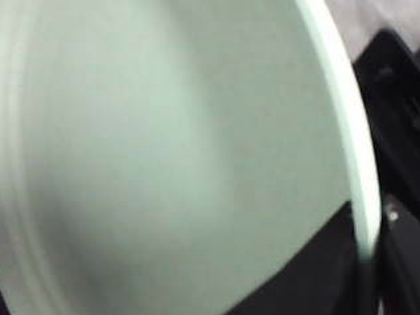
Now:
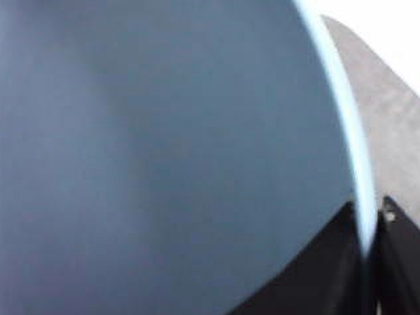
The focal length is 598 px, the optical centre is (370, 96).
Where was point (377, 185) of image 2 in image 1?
out of view
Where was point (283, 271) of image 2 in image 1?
on the gripper
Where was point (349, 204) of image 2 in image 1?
on the gripper
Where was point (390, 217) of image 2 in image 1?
on the gripper
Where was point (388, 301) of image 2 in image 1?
on the gripper
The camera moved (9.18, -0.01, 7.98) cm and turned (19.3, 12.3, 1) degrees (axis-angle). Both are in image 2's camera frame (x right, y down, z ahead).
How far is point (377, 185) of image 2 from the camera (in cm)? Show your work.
Match in image 1: out of view, so can't triangulate
Depth ~ 67.9 cm
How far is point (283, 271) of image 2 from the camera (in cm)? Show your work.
Match in image 1: it moves with the camera, so can't triangulate
Depth ~ 9.6 cm
